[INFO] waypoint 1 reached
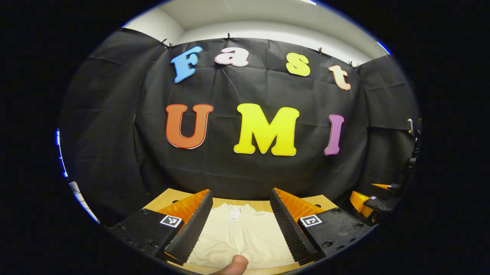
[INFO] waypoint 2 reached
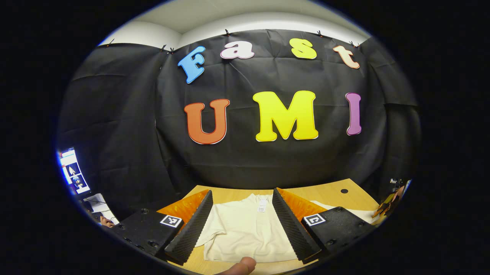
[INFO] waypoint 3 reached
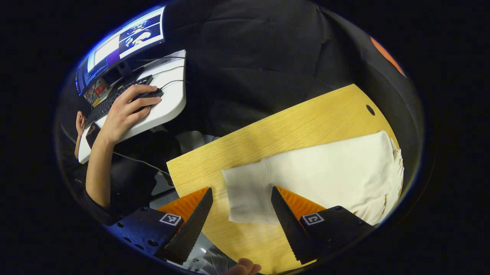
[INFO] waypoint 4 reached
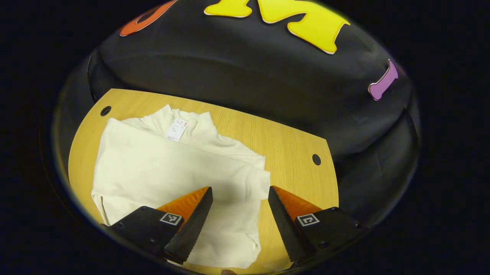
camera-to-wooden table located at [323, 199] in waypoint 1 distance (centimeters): 57.0
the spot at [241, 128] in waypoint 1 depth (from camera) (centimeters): 63.0
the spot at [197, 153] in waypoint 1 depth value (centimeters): 64.3
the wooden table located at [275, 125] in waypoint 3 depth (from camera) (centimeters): 17.9
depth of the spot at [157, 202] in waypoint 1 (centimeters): 46.7
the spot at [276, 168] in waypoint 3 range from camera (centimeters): 15.3
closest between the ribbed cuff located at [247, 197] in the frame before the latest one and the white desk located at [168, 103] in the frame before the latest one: ribbed cuff
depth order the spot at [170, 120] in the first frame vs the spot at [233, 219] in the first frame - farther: spot at [170, 120] in the first frame
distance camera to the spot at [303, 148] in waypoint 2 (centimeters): 60.5
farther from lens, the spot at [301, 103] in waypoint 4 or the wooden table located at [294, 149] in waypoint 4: wooden table located at [294, 149] in waypoint 4
